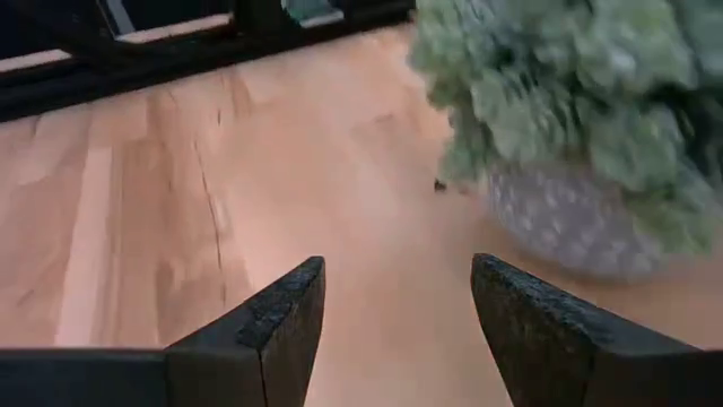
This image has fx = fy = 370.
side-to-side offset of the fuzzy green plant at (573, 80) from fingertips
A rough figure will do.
5 cm right.
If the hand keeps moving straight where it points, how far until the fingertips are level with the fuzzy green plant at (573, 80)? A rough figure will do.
About 2 cm.
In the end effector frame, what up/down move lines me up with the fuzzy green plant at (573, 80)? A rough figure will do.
Nudge it 5 cm up.
